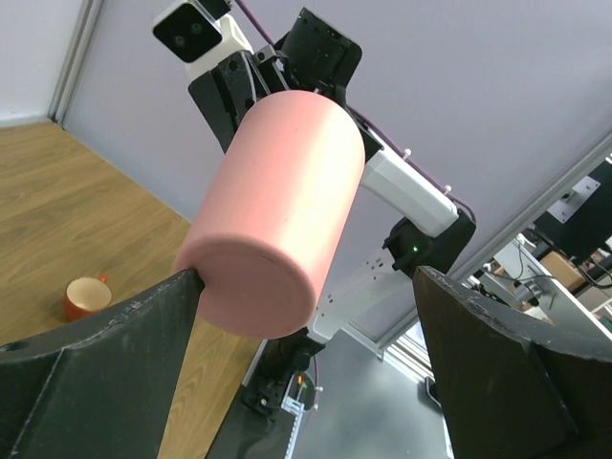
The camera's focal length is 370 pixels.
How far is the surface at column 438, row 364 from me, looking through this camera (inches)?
4.8 inches
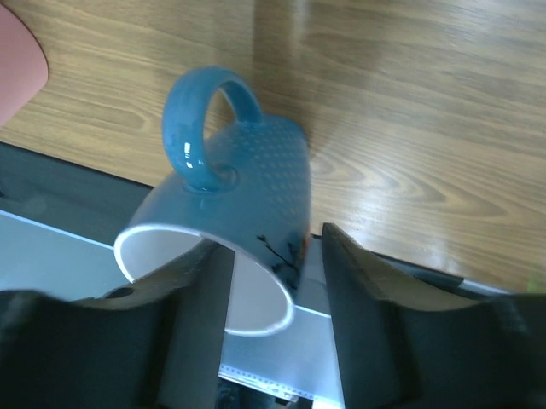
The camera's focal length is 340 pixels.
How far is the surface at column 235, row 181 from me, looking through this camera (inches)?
5.0 inches
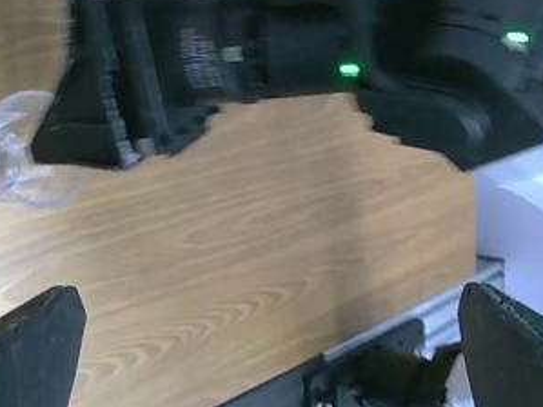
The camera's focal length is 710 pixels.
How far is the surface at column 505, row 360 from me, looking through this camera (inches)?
4.7 inches
